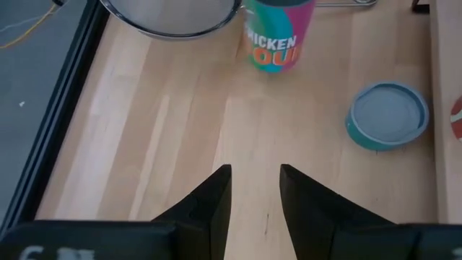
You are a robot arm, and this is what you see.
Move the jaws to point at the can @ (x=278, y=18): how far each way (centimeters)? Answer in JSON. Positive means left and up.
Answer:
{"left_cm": -2.7, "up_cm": 7.8}
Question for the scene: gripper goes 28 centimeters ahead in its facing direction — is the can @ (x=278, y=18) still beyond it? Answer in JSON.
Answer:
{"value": false}
